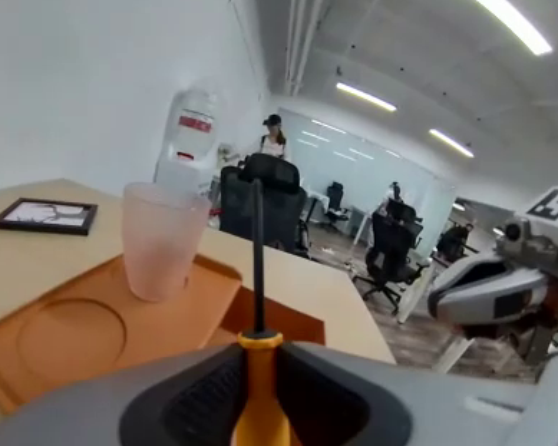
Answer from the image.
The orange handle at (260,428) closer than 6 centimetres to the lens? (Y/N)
N
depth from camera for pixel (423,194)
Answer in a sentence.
Pixel (423,194) appears at a camera distance of 483 centimetres.
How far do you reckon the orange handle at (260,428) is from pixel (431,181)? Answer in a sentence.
The real-world distance between the orange handle at (260,428) and pixel (431,181) is approximately 607 centimetres.
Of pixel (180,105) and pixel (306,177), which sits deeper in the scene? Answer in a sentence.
From the camera's viewpoint, the farther of pixel (180,105) and pixel (306,177) is pixel (306,177).
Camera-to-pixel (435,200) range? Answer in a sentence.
Relative to the camera, pixel (435,200) sits at a depth of 483 centimetres.
